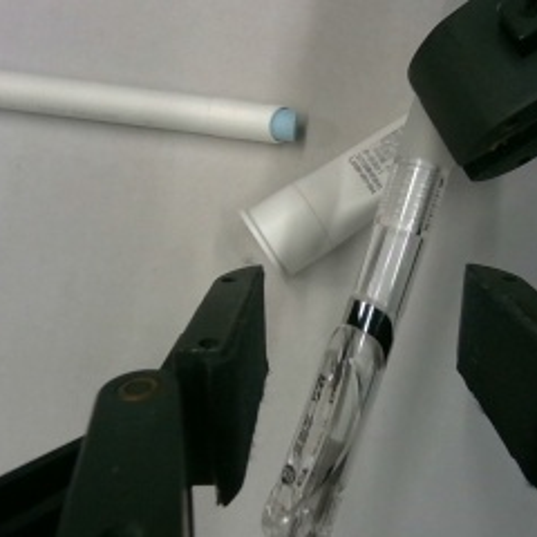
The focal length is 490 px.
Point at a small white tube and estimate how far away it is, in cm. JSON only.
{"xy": [332, 206], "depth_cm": 14.2}
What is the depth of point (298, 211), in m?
0.14
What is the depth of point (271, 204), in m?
0.14
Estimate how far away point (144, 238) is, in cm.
16.7
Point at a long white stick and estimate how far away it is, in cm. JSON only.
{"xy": [86, 101], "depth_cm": 16.2}
